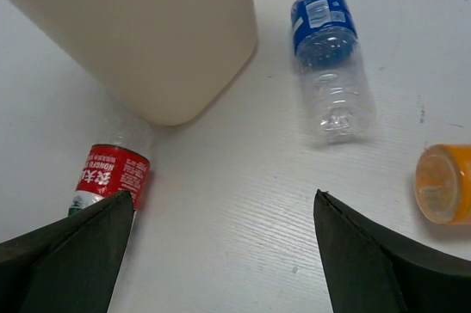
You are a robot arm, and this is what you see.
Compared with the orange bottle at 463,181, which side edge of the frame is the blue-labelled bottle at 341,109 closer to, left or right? left
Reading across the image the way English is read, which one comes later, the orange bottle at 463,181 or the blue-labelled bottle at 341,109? the orange bottle
